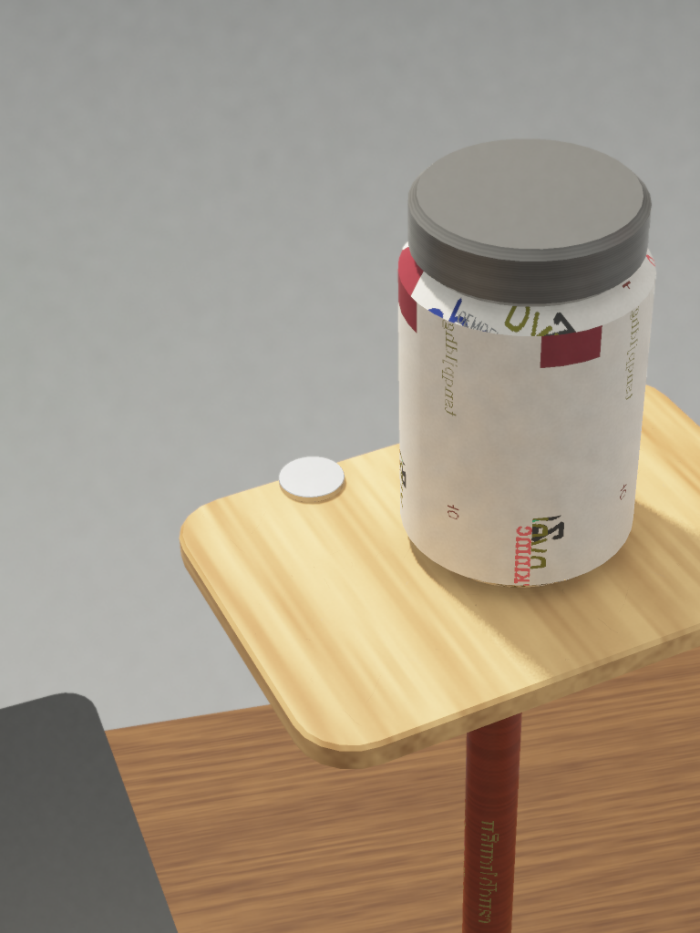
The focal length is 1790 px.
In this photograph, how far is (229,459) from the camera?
224.0cm

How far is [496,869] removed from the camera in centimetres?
53.9

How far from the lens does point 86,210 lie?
108.29 inches

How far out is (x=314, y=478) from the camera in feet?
1.606

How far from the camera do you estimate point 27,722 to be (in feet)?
2.454

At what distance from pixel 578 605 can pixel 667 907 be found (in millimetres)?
258

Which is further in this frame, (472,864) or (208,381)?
(208,381)

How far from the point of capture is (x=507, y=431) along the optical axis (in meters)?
0.418

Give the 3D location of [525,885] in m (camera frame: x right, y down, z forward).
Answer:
(0.066, 0.158, 0.675)

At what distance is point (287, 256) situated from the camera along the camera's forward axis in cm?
262.8

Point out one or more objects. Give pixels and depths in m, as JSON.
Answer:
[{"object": "coin", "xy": [311, 479], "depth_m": 0.489}]

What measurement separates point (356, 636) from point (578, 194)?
0.120m

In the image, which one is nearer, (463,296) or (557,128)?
(463,296)

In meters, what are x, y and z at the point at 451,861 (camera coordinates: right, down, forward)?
(0.039, 0.151, 0.684)

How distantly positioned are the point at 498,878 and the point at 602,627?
13.2 centimetres

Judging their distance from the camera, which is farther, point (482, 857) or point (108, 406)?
point (108, 406)

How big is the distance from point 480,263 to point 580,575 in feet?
0.329

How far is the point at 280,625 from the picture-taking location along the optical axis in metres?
0.446
